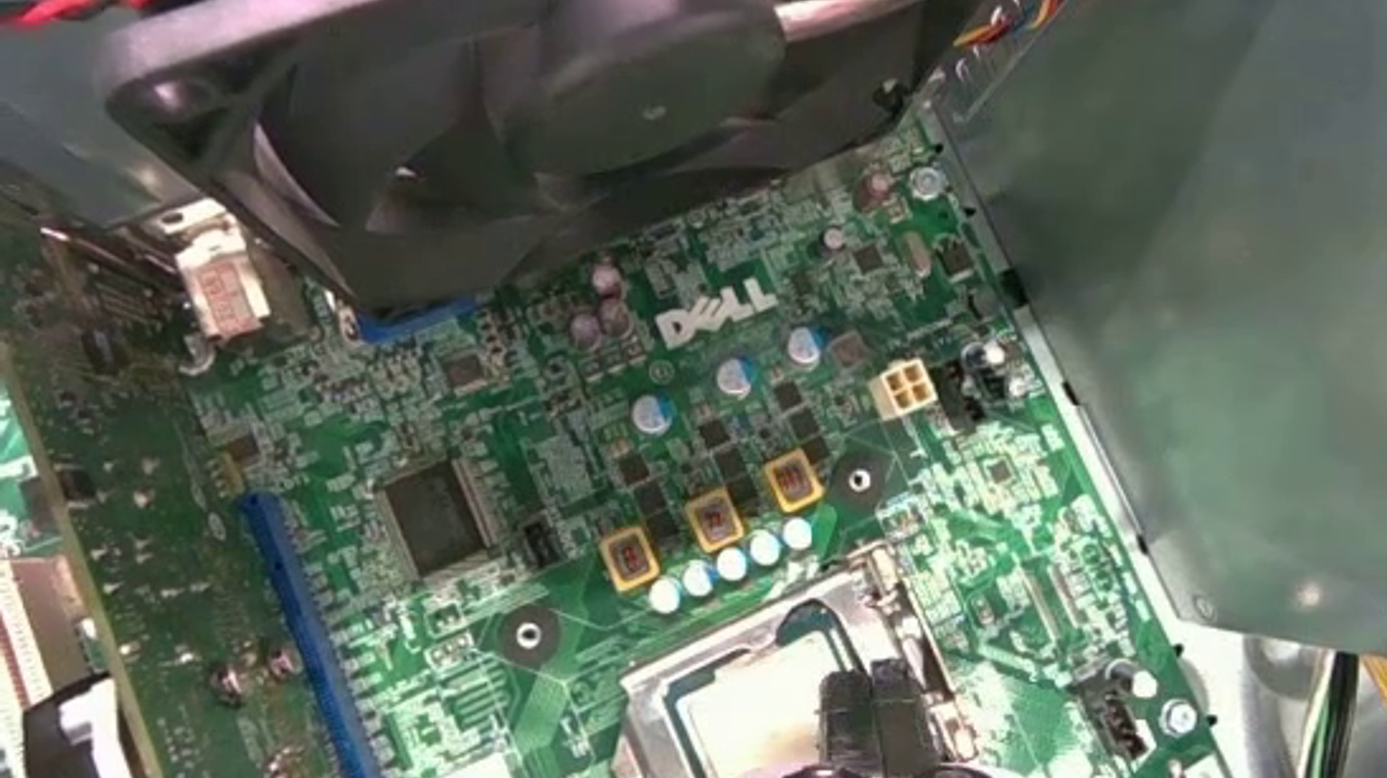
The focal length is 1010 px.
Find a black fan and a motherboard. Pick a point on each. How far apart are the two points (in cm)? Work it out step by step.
Black fan: pixel (589, 82), depth: about 11.2 cm
Motherboard: pixel (437, 576), depth: about 20.0 cm
Gap in the image plane: about 9.3 cm
Depth gap = 20.0 - 11.2 = 8.8 cm
Total distance = sqrt(gap in the image plane^2 + depth gap^2) = sqrt(9.3^2 + 8.8^2) = 12.8 cm
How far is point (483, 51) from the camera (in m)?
0.115
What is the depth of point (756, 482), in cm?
21.6
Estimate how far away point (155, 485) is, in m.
0.153
